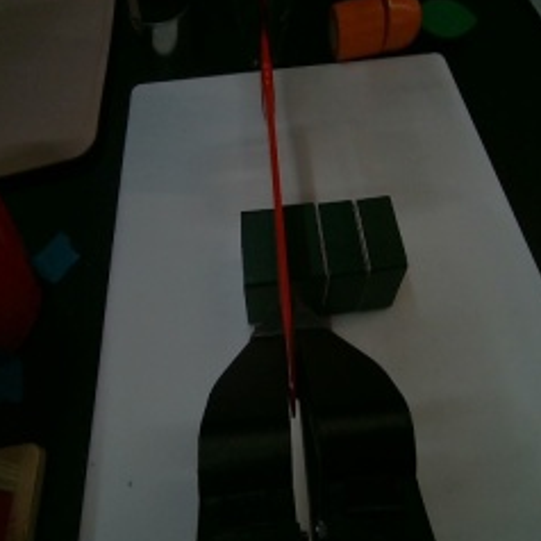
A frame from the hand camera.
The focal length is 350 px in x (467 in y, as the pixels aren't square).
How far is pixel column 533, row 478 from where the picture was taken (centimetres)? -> about 17.8 centimeters
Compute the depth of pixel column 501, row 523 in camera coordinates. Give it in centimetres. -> about 17.0 centimeters
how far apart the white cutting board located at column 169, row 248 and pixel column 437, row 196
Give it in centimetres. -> about 19.4 centimeters
